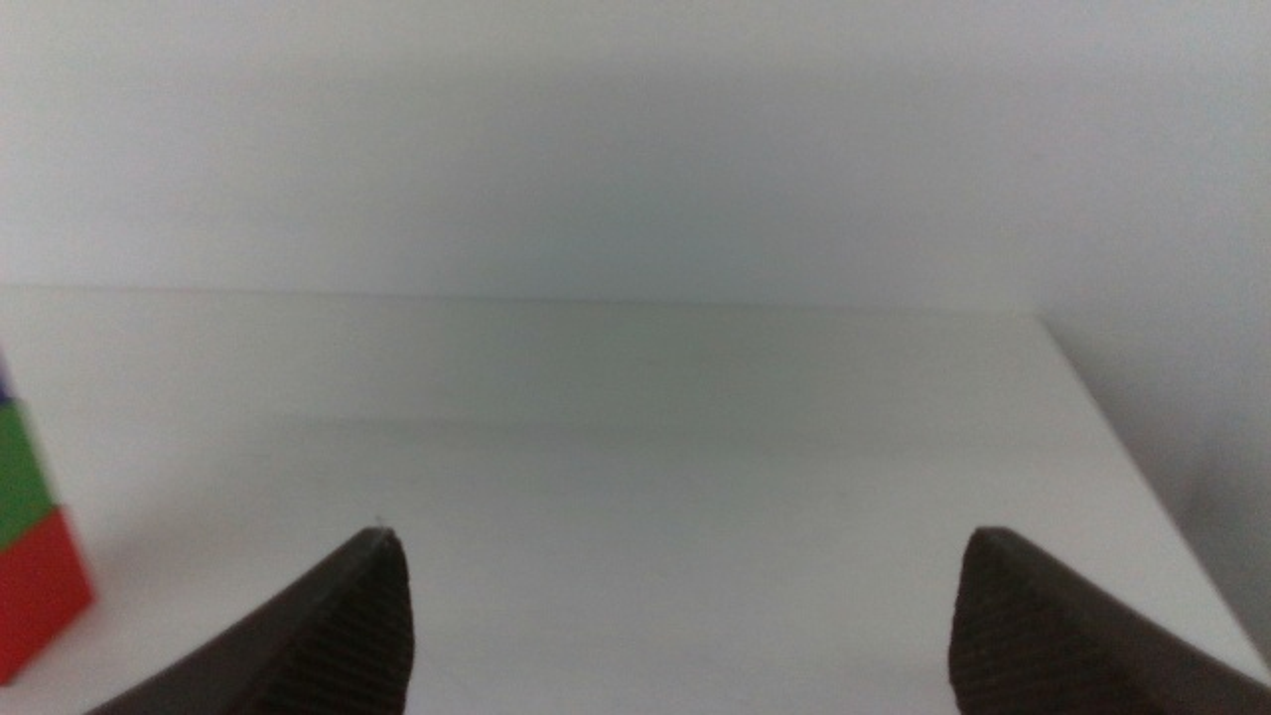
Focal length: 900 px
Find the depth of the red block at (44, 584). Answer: I'd estimate 36.0 cm.
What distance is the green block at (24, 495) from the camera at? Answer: Looks like 35.1 cm.
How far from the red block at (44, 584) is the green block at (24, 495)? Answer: Around 3.8 cm.
